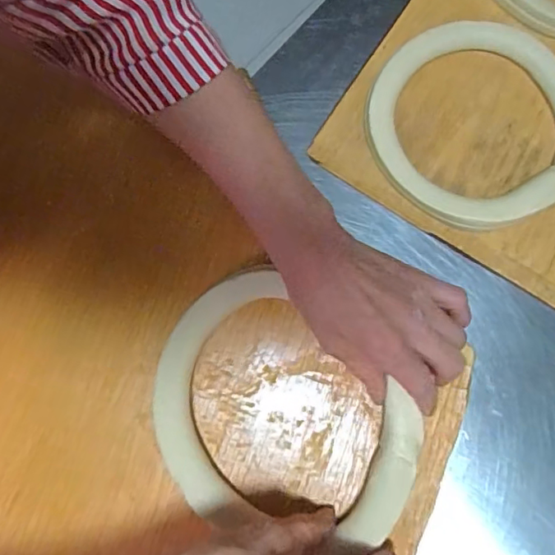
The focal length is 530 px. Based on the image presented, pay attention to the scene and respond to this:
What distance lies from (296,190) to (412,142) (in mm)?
152

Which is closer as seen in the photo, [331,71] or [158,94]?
[158,94]

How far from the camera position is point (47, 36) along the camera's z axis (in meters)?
0.27

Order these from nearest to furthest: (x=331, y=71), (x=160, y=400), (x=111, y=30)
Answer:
(x=111, y=30)
(x=160, y=400)
(x=331, y=71)

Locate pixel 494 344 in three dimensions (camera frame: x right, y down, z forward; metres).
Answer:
(0.161, 0.046, 0.409)

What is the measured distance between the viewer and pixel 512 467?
1.327 feet

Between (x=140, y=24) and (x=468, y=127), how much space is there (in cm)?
28.2

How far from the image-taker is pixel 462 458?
402 millimetres

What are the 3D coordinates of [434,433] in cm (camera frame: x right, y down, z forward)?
(11.0, 10.4, 39.8)

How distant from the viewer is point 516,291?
0.41 meters

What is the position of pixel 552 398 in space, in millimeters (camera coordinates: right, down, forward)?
(200, 83, 406)

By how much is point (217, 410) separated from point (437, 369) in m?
0.16

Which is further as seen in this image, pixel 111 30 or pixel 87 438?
pixel 87 438

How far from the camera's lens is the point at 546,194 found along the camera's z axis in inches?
15.46

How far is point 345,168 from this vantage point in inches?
16.62

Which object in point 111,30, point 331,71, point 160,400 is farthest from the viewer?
point 331,71

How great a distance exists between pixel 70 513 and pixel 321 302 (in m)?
0.23

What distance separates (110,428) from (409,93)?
34.6 centimetres

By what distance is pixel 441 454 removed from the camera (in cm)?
39.9

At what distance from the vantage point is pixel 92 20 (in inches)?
10.50

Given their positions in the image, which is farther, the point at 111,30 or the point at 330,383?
the point at 330,383

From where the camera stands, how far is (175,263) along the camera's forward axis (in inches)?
16.76

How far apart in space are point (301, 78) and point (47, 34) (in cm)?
22.2
